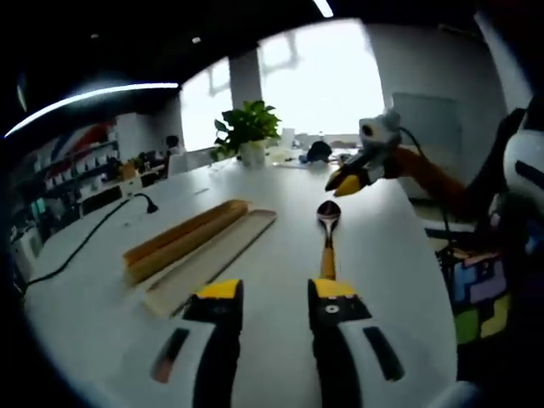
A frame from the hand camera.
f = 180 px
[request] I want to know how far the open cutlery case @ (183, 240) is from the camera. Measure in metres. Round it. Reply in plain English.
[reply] From the viewpoint of this photo, the open cutlery case @ (183, 240) is 0.21 metres away.
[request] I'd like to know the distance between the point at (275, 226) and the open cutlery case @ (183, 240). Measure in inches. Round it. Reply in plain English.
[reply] The straight-line distance between the point at (275, 226) and the open cutlery case @ (183, 240) is 5 inches.
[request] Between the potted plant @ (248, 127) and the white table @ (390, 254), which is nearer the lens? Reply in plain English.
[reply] Of the white table @ (390, 254) and the potted plant @ (248, 127), the one in front from the camera's view is the white table.
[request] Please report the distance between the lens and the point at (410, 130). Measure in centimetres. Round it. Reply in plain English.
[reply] The point at (410, 130) sits 145 centimetres from the camera.
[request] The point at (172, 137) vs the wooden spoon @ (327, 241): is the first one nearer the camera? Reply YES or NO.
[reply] NO
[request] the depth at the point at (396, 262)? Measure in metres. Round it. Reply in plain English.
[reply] In camera coordinates, the point at (396, 262) has a depth of 0.15 metres.
